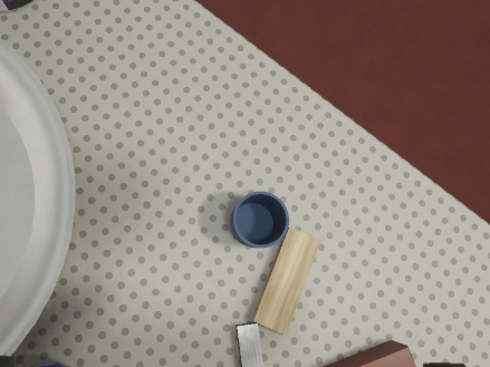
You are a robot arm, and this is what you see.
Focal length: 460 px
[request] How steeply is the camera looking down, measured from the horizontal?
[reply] 77°
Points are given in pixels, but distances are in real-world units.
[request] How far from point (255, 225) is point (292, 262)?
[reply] 3 cm
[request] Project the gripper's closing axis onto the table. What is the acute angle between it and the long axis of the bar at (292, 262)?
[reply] 68°
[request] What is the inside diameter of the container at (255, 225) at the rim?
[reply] 3 cm
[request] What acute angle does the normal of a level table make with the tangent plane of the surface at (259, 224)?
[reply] 90°
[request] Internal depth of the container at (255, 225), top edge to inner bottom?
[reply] 3 cm
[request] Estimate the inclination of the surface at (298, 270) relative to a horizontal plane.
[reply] 0°
